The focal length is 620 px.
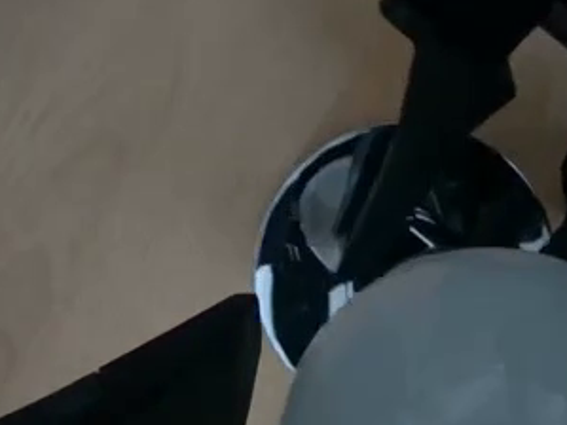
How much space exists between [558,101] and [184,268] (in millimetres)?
140

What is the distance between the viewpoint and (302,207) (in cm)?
20.9

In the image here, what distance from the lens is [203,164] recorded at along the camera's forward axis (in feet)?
0.702

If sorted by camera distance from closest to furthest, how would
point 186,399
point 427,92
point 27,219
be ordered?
point 186,399
point 427,92
point 27,219

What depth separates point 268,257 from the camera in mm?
214

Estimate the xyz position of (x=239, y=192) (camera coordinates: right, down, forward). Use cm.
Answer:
(-1.4, -0.7, 21.4)

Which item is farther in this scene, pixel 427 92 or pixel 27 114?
pixel 27 114

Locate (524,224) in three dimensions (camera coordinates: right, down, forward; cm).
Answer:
(8.1, 0.4, 19.8)

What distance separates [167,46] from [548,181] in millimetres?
135

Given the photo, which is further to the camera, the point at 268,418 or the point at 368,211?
the point at 268,418

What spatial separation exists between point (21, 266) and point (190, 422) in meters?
0.166

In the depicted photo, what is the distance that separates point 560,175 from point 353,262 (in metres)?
0.080

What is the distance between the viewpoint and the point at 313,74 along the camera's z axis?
20.5cm

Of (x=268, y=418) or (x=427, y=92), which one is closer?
(x=427, y=92)

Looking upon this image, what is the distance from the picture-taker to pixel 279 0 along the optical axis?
203mm

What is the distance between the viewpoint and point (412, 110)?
13.8 centimetres

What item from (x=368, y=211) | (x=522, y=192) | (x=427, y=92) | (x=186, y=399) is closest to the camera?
(x=186, y=399)

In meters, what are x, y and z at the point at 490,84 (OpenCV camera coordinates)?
(0.043, -0.027, 0.123)

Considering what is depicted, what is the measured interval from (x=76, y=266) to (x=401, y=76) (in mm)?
129

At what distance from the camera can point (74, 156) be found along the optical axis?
219mm

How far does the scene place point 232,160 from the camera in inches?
8.37

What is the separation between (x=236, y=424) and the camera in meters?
0.098

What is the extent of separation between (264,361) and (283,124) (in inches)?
3.32
